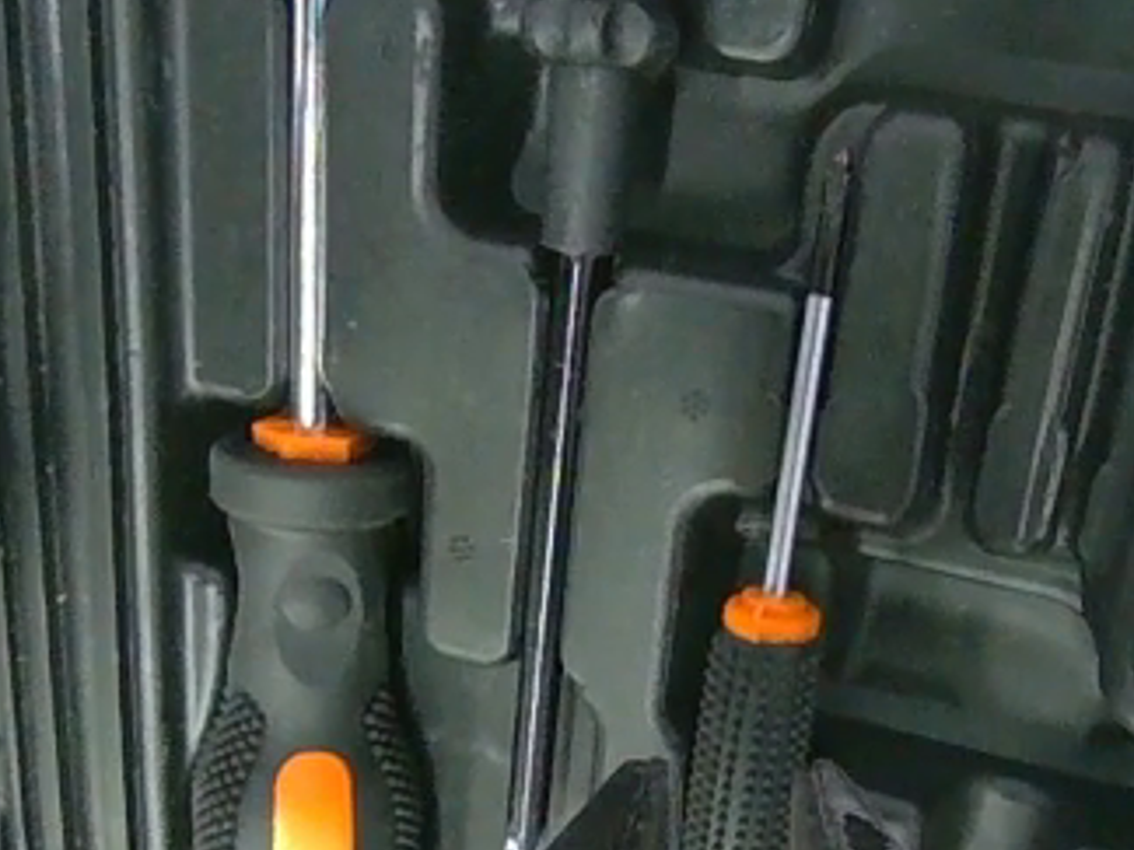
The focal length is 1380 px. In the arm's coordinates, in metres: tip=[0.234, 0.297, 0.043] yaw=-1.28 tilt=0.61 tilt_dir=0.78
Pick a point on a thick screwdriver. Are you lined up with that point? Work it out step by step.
Thick screwdriver: at (757, 708)
Spot straight below the gripper: (763, 743)
Offset right in the picture: about -0.001 m
Offset up in the picture: about 0.004 m
Picture right, in the arm's axes = (cos(yaw), sin(yaw)) = (cos(-1.28), sin(-1.28)) = (0.287, -0.958)
Picture up, in the arm's axes = (-sin(yaw), cos(yaw)) = (0.958, 0.287)
Move = offset right * picture right + offset up * picture up = -0.001 * (0.287, -0.958) + 0.004 * (0.958, 0.287) = (0.004, 0.002) m
Target = tip + move = (0.234, 0.297) + (0.004, 0.002) = (0.238, 0.299) m
Distance to move = sqrt(0.004^2 + 0.002^2) = 0.004 m
Lined up (within 0.02 m)? 0.004 < 0.02, so yes
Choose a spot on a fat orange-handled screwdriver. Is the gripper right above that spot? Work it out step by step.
Fat orange-handled screwdriver: at (306, 771)
Spot straight below the gripper: (763, 743)
Offset right in the picture: about -0.059 m
Offset up in the picture: about -0.009 m
Picture right, in the arm's axes = (cos(yaw), sin(yaw)) = (cos(-1.28), sin(-1.28)) = (0.287, -0.958)
Picture up, in the arm's axes = (-sin(yaw), cos(yaw)) = (0.958, 0.287)
Move = offset right * picture right + offset up * picture up = -0.059 * (0.287, -0.958) + (-0.009) * (0.958, 0.287) = (-0.026, 0.054) m
Target = tip + move = (0.234, 0.297) + (-0.026, 0.054) = (0.208, 0.351) m
Distance to move = sqrt((-0.026)^2 + 0.054^2) = 0.060 m
Lined up (within 0.02 m)? 0.060 >= 0.02, so no
